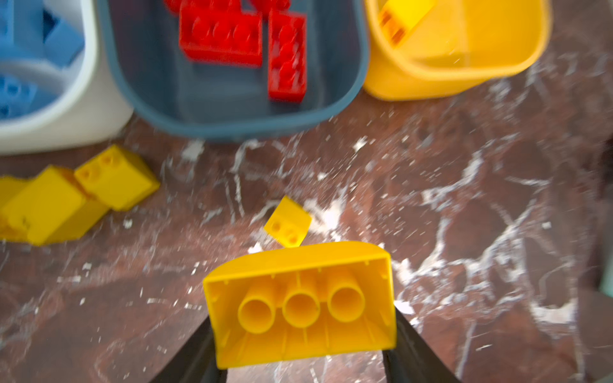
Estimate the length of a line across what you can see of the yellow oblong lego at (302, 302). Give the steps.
True span ≈ 6.2 cm
Endpoints: (209, 314), (392, 291)
Apparent span = √((392 - 209)² + (314 - 291)²) = 184 px
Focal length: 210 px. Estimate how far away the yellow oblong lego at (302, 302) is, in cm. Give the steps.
Distance from the camera = focal length × true span / apparent span = 210 × 6.2 / 184 = 7.1 cm
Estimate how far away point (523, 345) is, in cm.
23.4
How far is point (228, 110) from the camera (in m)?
0.195
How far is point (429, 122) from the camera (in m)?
0.232
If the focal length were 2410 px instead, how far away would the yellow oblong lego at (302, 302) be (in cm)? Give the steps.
Distance from the camera = focal length × true span / apparent span = 2410 × 6.2 / 184 = 81.2 cm
